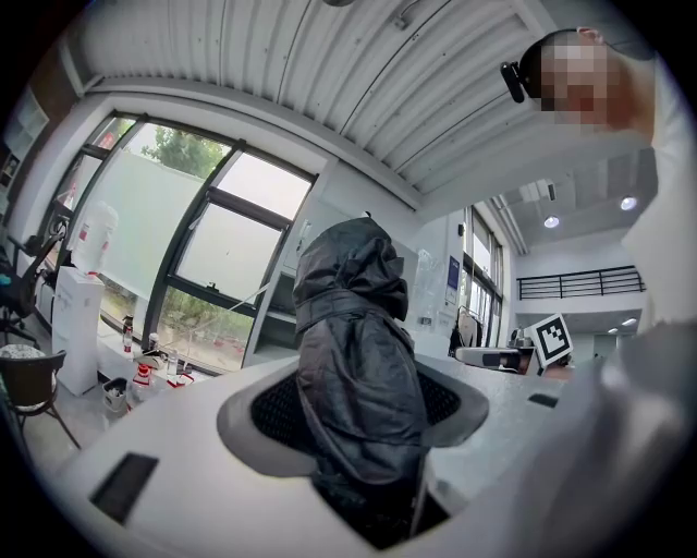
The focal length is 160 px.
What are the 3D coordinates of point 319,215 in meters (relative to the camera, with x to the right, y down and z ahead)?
(-0.173, -0.344, 0.872)

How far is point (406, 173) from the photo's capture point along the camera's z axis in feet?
5.407

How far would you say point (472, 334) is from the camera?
2.032 meters

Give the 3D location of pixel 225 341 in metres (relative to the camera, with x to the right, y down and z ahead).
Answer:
(-1.123, 0.583, 1.216)

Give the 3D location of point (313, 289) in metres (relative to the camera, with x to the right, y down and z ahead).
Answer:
(-0.024, 0.008, 0.101)

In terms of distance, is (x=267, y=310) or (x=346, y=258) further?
(x=267, y=310)

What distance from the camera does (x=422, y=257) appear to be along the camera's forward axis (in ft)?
4.094

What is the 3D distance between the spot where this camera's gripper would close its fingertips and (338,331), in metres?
0.037

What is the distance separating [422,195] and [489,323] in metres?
4.086

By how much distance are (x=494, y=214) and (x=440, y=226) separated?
3565 mm

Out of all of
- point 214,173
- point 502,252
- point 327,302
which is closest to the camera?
point 327,302

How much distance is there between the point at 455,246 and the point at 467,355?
2638mm

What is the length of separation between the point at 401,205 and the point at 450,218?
1.152 metres

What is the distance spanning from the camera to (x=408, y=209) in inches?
74.13

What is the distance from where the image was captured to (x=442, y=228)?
2210mm

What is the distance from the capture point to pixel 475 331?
79.75 inches

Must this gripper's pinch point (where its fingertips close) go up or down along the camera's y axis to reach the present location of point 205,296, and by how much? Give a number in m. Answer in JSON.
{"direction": "down", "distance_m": 0.110}

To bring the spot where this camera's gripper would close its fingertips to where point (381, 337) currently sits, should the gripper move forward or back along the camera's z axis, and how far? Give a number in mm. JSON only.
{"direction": "back", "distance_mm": 27}

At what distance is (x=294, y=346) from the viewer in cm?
105.7

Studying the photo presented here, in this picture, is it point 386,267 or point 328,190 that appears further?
point 328,190

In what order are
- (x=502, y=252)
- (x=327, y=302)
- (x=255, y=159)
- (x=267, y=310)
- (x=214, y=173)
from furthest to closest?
1. (x=502, y=252)
2. (x=255, y=159)
3. (x=214, y=173)
4. (x=267, y=310)
5. (x=327, y=302)

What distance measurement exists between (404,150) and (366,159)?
15.82 inches

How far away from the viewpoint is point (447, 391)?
0.066 m

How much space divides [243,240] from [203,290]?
0.545 metres

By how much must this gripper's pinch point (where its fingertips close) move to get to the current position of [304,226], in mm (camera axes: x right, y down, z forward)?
(-253, -322, 719)

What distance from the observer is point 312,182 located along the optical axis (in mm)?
1621
